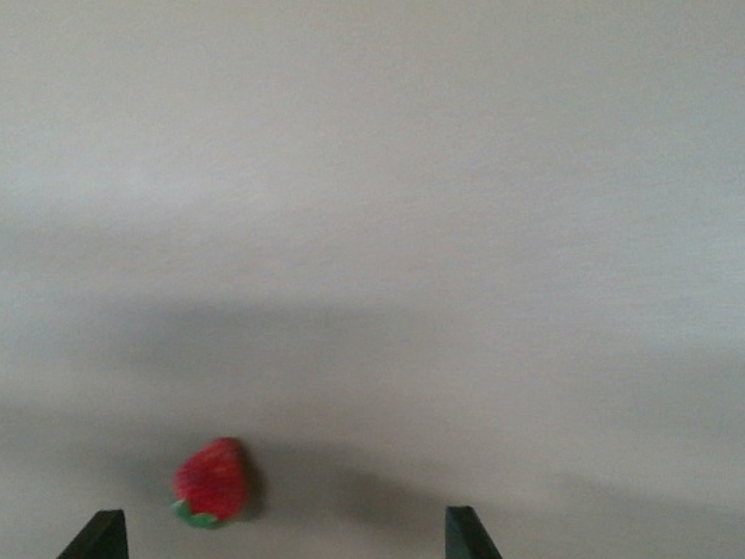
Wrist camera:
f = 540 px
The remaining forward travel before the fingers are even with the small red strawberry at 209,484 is 7.0 cm.
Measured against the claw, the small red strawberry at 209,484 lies left.
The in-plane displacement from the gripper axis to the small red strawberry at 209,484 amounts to 3.8 cm to the left and 2.0 cm down.
